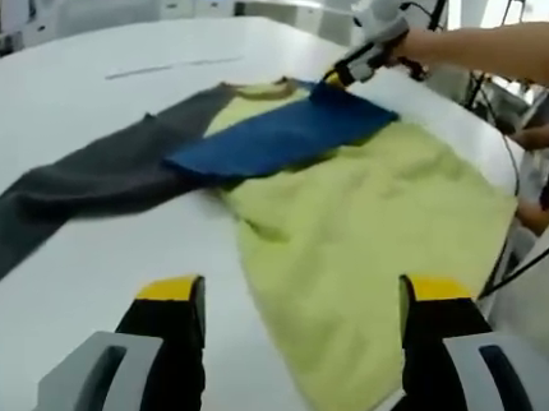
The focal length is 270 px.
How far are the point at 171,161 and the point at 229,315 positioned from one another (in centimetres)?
15.0

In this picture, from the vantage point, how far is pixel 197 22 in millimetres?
793

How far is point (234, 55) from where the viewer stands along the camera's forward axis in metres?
0.534

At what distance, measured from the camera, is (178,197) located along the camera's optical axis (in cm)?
23.3

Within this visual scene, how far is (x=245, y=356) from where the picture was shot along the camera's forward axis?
0.500 ft

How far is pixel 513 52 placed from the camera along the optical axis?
0.207m

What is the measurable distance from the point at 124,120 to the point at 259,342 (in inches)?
12.07

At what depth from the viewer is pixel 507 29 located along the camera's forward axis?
203 millimetres

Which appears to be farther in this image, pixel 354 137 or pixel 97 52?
pixel 97 52

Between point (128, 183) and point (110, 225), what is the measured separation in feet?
0.143

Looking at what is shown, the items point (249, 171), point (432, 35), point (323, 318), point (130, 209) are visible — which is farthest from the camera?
point (432, 35)

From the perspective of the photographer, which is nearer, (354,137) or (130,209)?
(130,209)

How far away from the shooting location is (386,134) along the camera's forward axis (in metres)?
0.331

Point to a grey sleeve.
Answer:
(74, 183)

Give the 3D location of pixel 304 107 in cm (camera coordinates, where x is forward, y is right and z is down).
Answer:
(35.7, 4.1, -13.5)

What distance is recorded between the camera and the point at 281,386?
14.1cm

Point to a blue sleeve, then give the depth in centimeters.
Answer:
(285, 134), 29.4 centimeters

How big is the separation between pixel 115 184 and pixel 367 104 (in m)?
0.342

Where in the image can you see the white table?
(74, 93)

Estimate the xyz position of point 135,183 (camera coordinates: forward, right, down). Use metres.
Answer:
(0.223, -0.126, -0.016)
